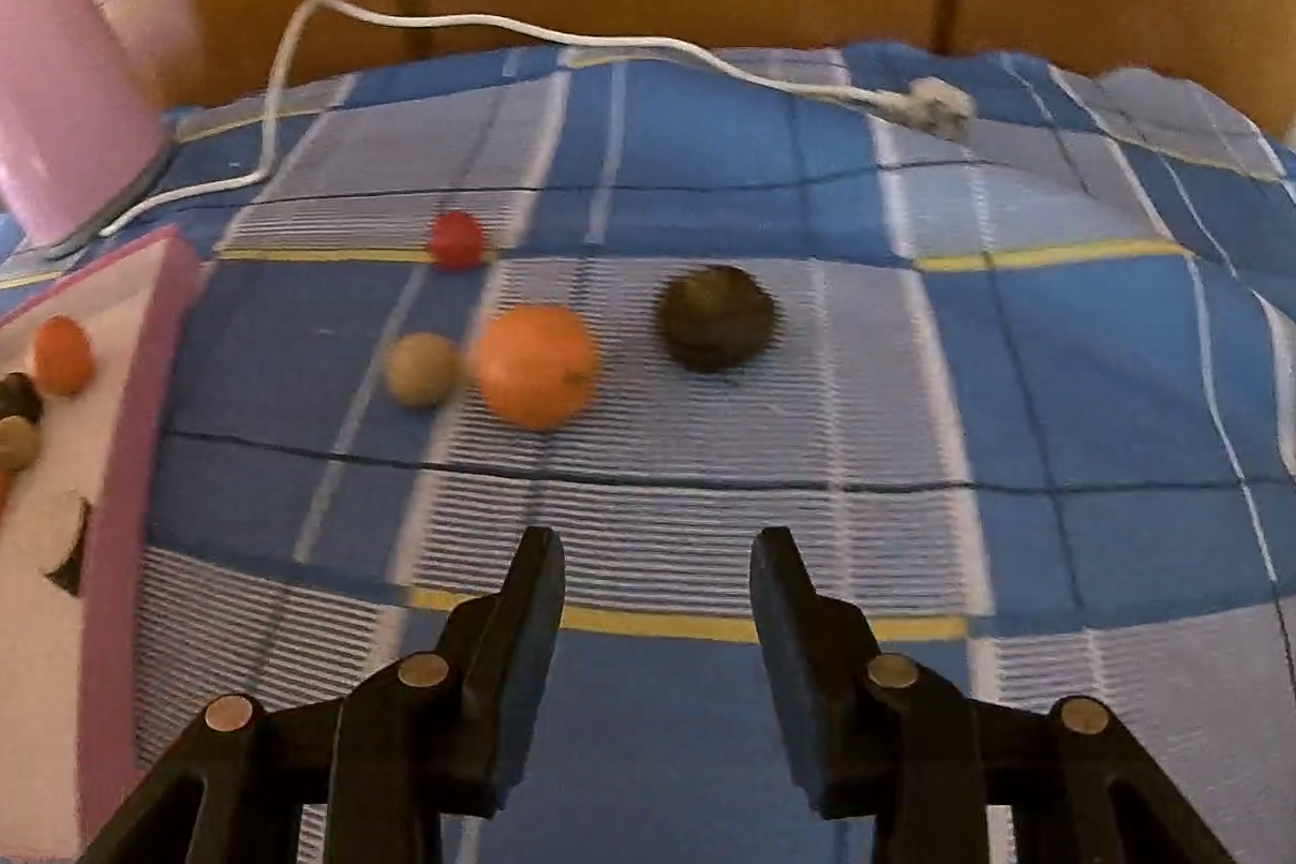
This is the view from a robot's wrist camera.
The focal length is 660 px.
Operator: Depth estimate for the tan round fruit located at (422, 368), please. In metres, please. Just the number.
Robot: 0.218
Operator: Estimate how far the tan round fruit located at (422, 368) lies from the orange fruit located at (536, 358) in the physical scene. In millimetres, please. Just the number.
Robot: 48
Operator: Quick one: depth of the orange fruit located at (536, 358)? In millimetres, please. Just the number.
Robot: 198
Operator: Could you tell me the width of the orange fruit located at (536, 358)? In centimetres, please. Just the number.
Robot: 4.0
